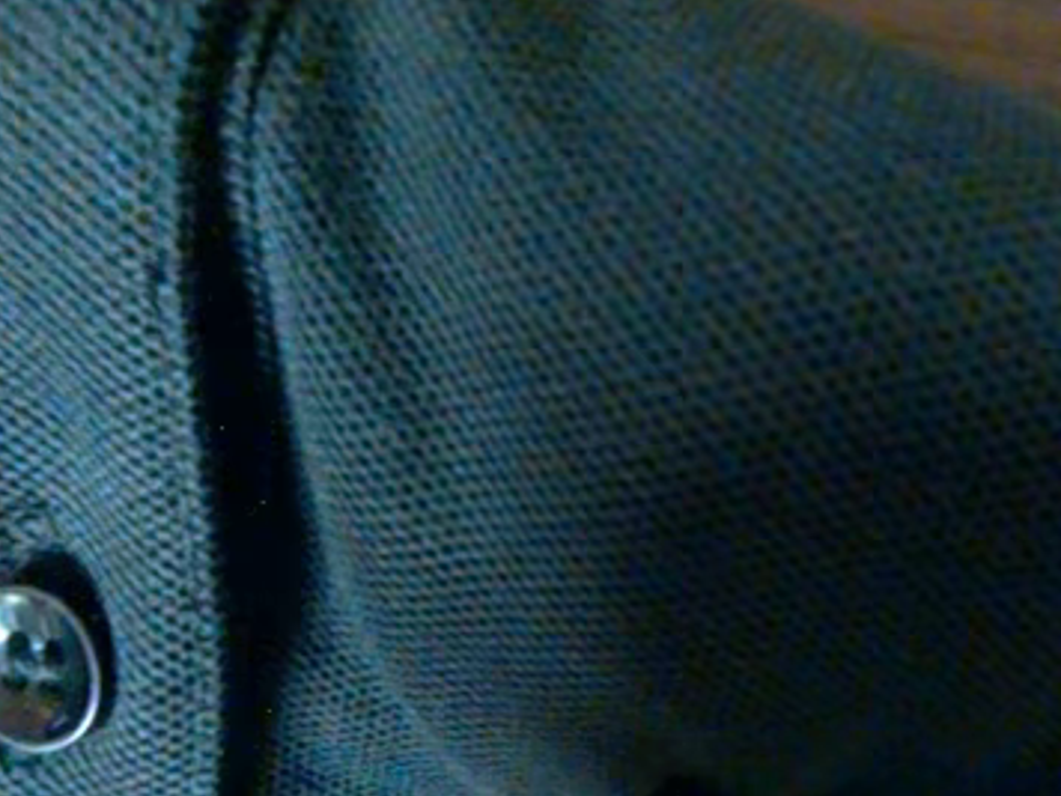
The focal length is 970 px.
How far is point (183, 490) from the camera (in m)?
0.079
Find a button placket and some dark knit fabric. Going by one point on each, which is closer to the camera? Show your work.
Button placket: pixel (28, 663), depth ~ 8.8 cm
Dark knit fabric: pixel (624, 356), depth ~ 6.8 cm
Comparison: 6.8 < 8.8
Closer to the camera: dark knit fabric
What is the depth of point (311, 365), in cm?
7.4
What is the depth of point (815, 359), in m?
0.067
